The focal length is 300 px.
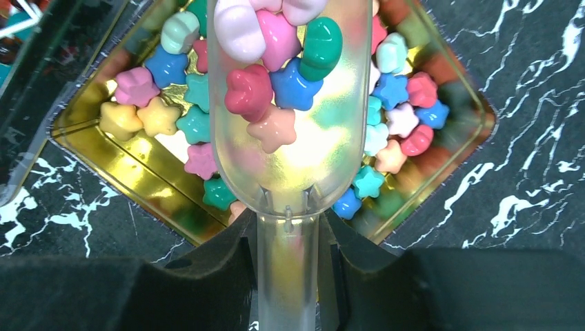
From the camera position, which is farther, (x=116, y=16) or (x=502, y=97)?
(x=502, y=97)

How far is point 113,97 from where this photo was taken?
0.554 feet

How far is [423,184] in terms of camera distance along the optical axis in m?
0.20

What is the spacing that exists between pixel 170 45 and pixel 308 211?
0.380 ft

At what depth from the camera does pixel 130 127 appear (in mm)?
171

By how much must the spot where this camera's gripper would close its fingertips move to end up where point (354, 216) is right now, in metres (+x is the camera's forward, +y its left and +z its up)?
(0.067, -0.047, -0.015)

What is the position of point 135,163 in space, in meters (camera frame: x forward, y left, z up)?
(0.180, 0.095, 0.003)

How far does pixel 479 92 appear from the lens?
0.550 ft

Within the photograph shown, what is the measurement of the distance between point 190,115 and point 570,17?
0.915ft

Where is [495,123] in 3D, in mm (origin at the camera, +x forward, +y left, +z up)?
(168, -115, 25)

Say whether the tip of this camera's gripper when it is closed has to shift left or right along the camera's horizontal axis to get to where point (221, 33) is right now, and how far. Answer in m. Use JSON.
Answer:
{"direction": "left", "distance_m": 0.020}

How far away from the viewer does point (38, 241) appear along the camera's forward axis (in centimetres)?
19.6

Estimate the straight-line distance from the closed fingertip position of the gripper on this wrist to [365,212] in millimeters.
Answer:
85

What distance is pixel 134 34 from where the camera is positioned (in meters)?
0.14

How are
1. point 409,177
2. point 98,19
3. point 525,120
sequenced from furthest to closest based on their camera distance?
point 525,120, point 409,177, point 98,19

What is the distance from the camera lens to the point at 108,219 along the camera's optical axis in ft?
0.66

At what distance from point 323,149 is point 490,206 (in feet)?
0.72

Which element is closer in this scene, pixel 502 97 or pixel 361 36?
pixel 361 36

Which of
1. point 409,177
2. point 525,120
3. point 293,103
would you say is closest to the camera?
point 293,103

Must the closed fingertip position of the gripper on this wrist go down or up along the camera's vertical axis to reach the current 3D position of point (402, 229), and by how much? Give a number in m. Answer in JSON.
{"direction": "down", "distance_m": 0.031}

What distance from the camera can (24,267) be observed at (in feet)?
0.11

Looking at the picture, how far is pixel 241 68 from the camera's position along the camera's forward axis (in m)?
0.10

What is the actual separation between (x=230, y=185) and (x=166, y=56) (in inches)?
3.72

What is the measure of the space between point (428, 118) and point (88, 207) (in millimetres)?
234

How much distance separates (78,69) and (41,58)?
0.04 metres

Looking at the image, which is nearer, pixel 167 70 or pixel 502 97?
pixel 167 70

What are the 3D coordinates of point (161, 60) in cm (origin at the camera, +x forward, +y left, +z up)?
(16.2, 7.2, 5.9)
